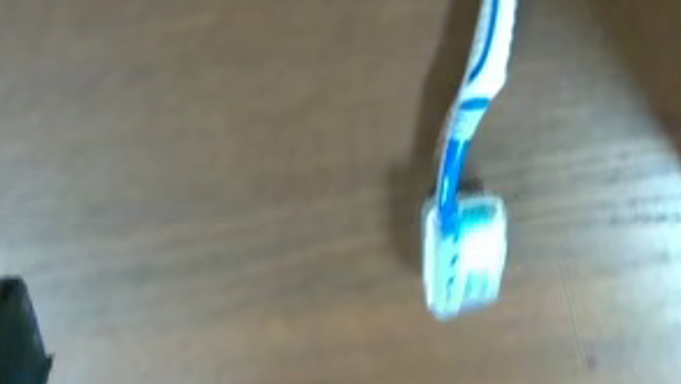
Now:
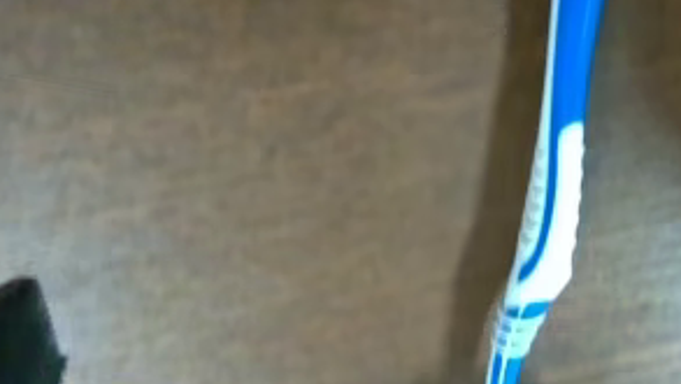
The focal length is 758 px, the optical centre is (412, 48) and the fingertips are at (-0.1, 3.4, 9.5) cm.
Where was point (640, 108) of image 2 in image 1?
out of view
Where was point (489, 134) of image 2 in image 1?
out of view
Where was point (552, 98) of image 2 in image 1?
out of view
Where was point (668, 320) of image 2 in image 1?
[572, 133]
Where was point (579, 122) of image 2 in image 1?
out of view
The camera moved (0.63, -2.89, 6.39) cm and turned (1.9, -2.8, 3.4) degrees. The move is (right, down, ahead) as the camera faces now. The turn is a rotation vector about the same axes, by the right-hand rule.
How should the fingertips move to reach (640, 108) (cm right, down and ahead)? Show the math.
Match in image 1: out of view, so can't triangulate
Depth ≈ 14.5 cm
Right of the camera = (x − centre x) × depth ÷ focal length = (640 − 412) × 14.5 ÷ 758 = 4.4 cm
Down from the camera = (y − centre y) × depth ÷ focal length = (108 − 48) × 14.5 ÷ 758 = 1.1 cm
From the fingertips = (right, down, depth) − fingertips = (4.4, 1.1, 14.5) − (-0.1, 3.4, 9.5) = (4.5, -2.3, 5.0) cm
If I closed now, would that point be between the fingertips? no
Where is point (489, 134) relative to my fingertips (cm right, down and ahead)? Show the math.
Match in image 1: out of view, so can't triangulate
Depth ≈ 14.4 cm
Right of the camera = (x − centre x) × depth ÷ focal length = (489 − 412) × 14.4 ÷ 758 = 1.5 cm
Down from the camera = (y − centre y) × depth ÷ focal length = (134 − 48) × 14.4 ÷ 758 = 1.6 cm
From the fingertips = (right, down, depth) − fingertips = (1.5, 1.6, 14.4) − (-0.1, 3.4, 9.5) = (1.6, -1.8, 4.9) cm
If I closed now, would that point be between the fingertips? no
